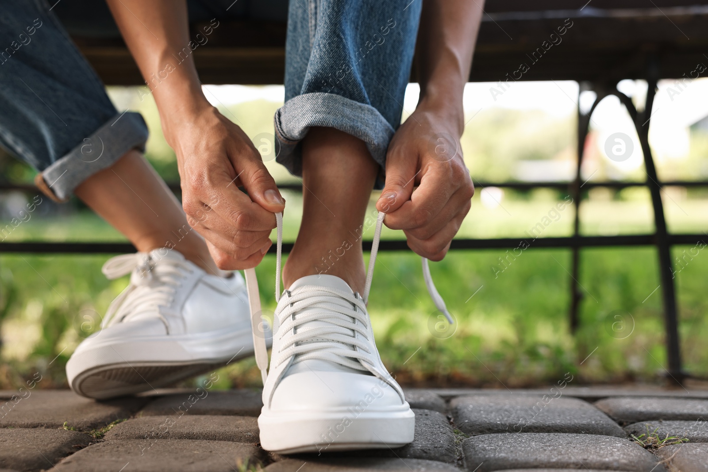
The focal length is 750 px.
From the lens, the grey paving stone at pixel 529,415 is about 58.0 centimetres away.
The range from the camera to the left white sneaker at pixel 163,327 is 62.7 centimetres.
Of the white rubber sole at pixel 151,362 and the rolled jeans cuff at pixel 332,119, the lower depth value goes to the rolled jeans cuff.
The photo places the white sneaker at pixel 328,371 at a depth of 48.7 centimetres.
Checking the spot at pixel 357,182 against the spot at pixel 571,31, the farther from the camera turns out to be the spot at pixel 571,31.
